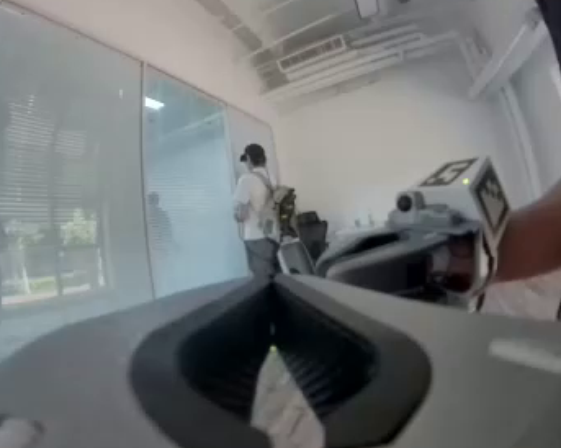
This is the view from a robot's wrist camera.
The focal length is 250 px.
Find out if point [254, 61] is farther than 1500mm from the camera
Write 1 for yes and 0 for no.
1
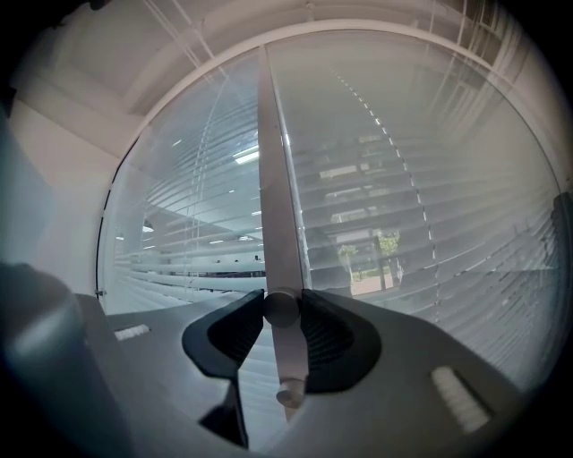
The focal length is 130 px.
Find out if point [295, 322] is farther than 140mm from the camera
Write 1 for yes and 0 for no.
0
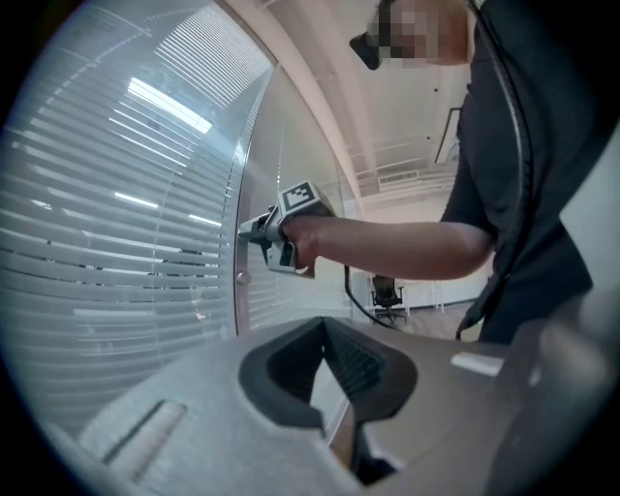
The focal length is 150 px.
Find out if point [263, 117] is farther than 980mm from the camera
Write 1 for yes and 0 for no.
0
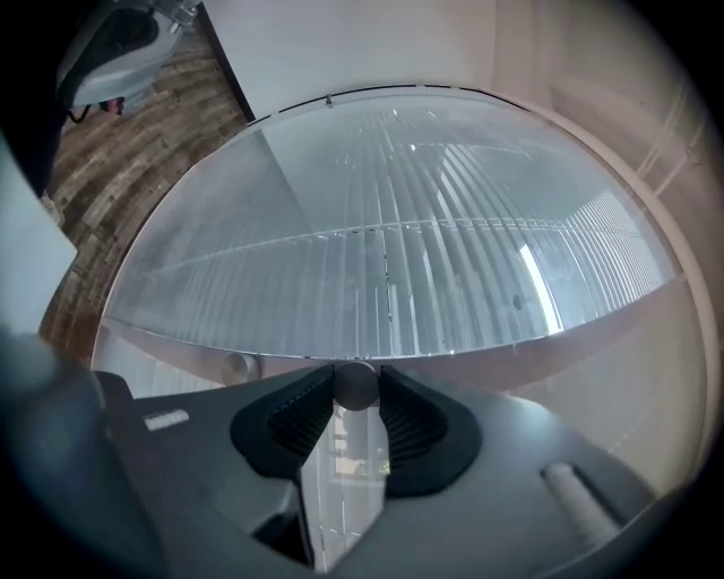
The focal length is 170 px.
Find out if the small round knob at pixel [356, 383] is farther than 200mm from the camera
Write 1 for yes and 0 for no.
0
